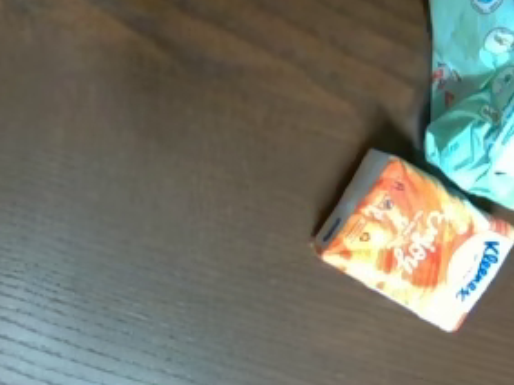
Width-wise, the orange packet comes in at 5.1 centimeters.
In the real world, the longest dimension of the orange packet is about 7.4 centimeters.
